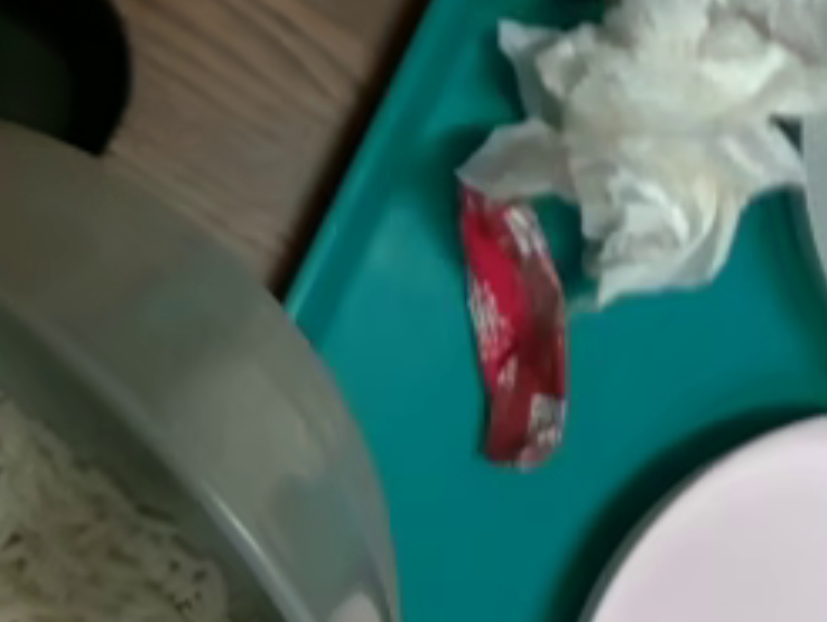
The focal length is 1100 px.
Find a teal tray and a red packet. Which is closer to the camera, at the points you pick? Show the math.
Teal tray: at (721, 361), depth ≈ 33.0 cm
Red packet: at (512, 284), depth ≈ 29.3 cm
Comparison: 29.3 < 33.0
Closer to the camera: red packet
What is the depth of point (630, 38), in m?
0.268
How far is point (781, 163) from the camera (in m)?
0.276
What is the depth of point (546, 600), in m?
0.324
